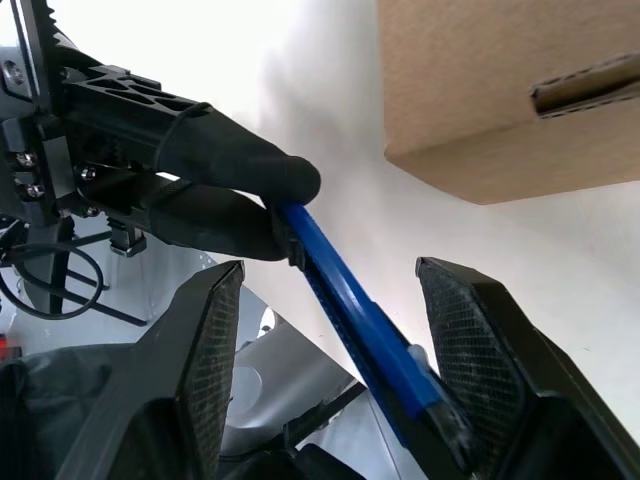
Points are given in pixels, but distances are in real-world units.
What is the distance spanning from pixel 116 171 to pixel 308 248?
0.083 metres

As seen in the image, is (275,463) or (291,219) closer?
(291,219)

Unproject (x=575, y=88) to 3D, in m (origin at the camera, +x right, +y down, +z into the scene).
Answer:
(0.045, -0.026, 0.067)

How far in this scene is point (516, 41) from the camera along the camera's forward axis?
0.243 feet

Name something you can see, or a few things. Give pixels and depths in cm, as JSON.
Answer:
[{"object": "slim blue pen-shaped cutter", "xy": [366, 325], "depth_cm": 7.7}]

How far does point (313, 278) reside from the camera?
102 millimetres

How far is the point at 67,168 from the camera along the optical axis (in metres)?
0.132

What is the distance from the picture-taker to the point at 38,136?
119mm

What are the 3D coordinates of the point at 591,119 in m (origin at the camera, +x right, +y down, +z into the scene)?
(0.051, -0.022, 0.071)

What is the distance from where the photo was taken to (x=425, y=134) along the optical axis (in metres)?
0.085

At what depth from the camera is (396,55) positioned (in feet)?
0.300

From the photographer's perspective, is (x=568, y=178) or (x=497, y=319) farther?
(x=568, y=178)

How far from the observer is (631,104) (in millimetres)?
65

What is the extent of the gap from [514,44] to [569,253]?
0.229ft

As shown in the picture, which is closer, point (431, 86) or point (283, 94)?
point (431, 86)

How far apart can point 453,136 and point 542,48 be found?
2.1 centimetres

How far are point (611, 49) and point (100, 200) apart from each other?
0.145m

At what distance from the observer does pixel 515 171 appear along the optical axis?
99 mm
